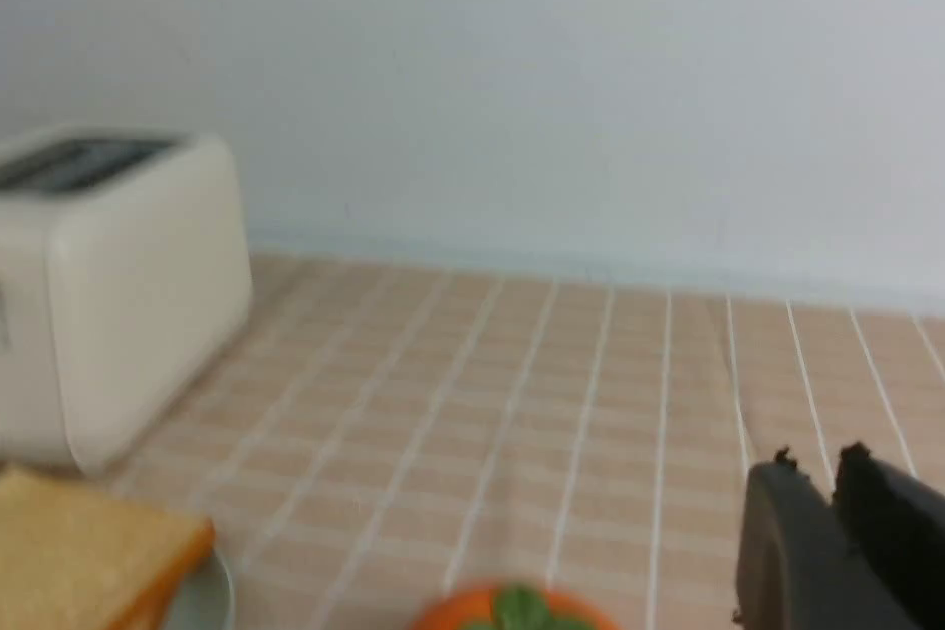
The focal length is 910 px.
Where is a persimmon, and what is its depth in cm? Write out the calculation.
Pixel: (496, 619)
Endpoints: (418, 617), (607, 617)
Span in the image = 607 - 418 = 189 px
True span ≈ 7.0 cm
Depth = focal length * true span / span in the image = 910 * 7.0 / 189 = 33.7 cm
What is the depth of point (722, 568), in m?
0.447
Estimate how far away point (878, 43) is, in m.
0.700
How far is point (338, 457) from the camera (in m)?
0.537
